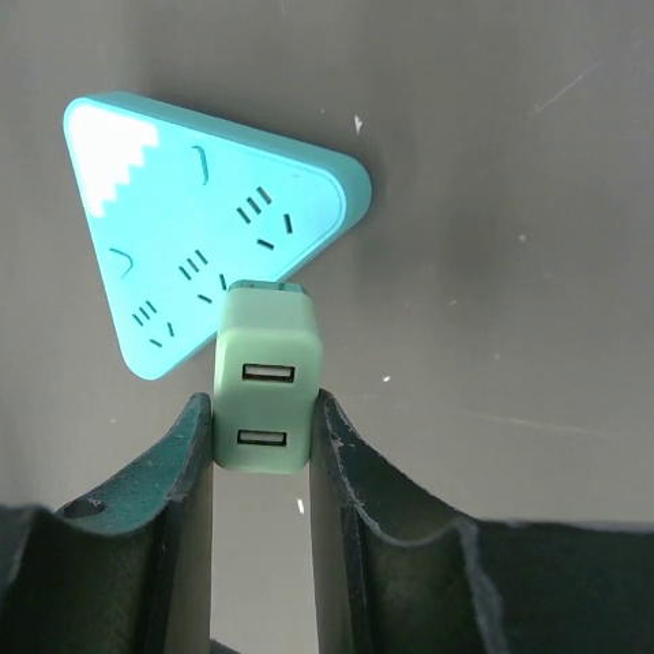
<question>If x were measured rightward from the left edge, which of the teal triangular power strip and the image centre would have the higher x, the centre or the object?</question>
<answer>the centre</answer>
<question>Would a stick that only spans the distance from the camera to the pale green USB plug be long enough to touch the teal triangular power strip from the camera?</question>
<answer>no</answer>
